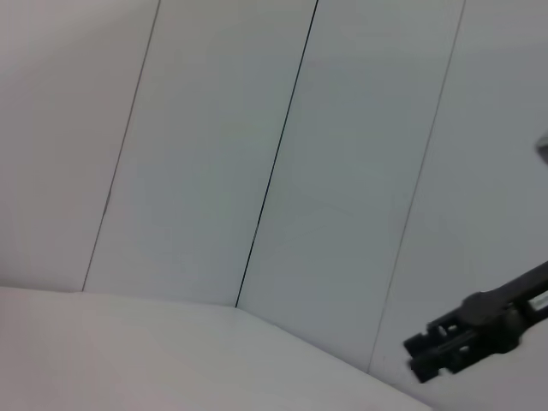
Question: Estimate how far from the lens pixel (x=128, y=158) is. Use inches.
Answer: 39.5

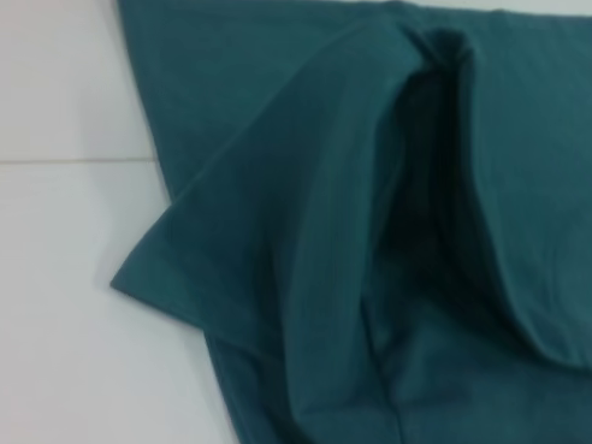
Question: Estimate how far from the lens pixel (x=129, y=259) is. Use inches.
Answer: 11.3

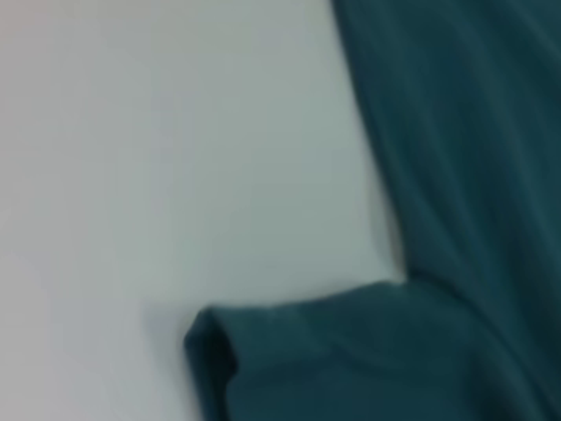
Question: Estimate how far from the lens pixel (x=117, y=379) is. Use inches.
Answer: 8.4

